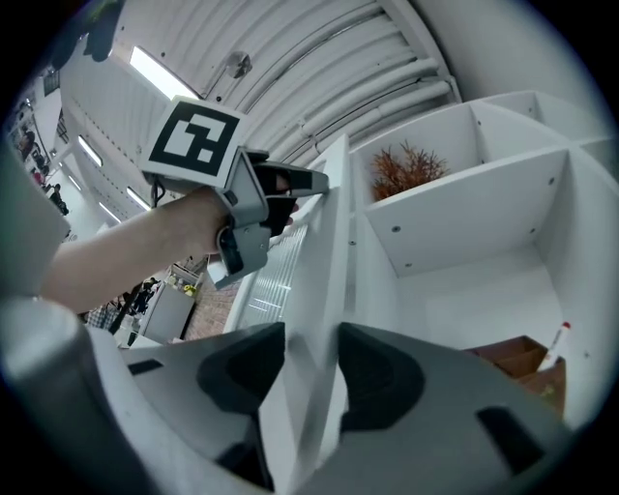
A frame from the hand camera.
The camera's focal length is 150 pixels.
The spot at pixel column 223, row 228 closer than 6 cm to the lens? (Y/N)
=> N
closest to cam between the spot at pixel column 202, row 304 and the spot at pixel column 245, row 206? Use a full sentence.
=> Of the spot at pixel column 202, row 304 and the spot at pixel column 245, row 206, the camera is closer to the spot at pixel column 245, row 206.
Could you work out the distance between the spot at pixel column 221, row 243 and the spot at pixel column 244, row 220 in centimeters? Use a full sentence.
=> Between the spot at pixel column 221, row 243 and the spot at pixel column 244, row 220, the distance is 3.6 cm.
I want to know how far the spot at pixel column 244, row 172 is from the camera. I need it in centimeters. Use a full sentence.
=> The spot at pixel column 244, row 172 lies at roughly 9.6 cm from the camera.
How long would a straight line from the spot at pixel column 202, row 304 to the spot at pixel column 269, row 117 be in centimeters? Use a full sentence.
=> The spot at pixel column 202, row 304 and the spot at pixel column 269, row 117 are 232.1 cm apart.
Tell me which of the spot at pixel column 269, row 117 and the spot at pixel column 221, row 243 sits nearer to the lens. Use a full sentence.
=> Of the spot at pixel column 269, row 117 and the spot at pixel column 221, row 243, the one in front from the camera's view is the spot at pixel column 221, row 243.
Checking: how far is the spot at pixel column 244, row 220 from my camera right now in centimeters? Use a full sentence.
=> Relative to the camera, the spot at pixel column 244, row 220 sits at a depth of 11.0 cm.
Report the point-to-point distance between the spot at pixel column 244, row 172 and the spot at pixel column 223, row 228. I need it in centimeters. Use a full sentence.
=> The estimated distance from the spot at pixel column 223, row 228 to the spot at pixel column 244, row 172 is 5.4 cm.
